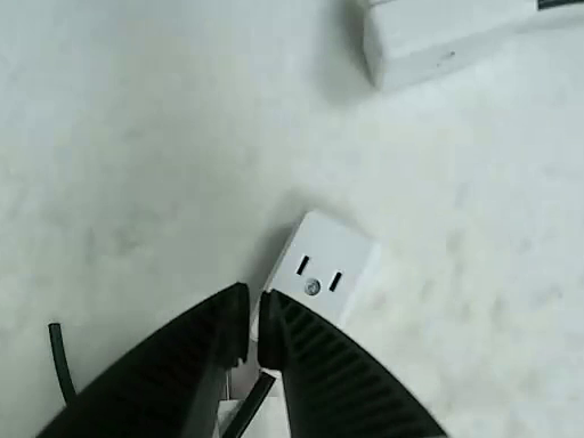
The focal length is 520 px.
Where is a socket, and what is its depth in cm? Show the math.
Location: (321, 270)
Edges: (285, 245), (358, 283)
Apparent size = √((358 - 285)² + (283 - 245)²) = 82 px
Actual size ≈ 2.9 cm
Depth = focal length · actual size / apparent size = 520 · 2.9 / 82 = 18.4 cm
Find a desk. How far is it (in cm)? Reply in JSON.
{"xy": [80, 99], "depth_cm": 23.0}
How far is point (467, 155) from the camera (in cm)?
18.9
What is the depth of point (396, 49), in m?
0.17
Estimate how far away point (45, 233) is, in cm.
22.3
